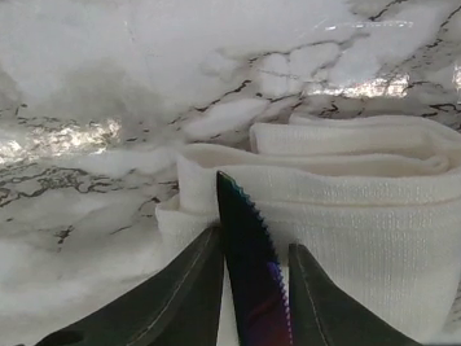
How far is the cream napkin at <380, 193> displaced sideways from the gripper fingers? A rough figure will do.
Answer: Lining my fingers up with the cream napkin at <380, 193> takes a sideways move of 3 cm to the right.
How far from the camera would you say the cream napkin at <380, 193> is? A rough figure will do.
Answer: Seen from the camera, the cream napkin at <380, 193> lies at a depth of 13 cm.
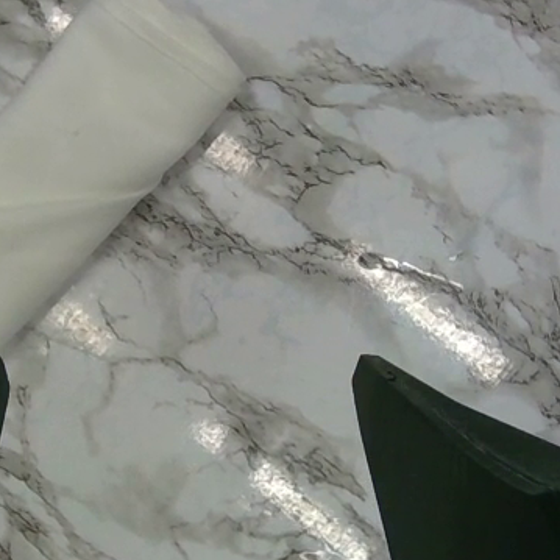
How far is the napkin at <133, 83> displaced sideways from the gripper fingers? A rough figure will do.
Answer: Lining my fingers up with the napkin at <133, 83> takes a sideways move of 3 cm to the left.
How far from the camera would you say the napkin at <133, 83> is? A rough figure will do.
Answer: Seen from the camera, the napkin at <133, 83> lies at a depth of 31 cm.
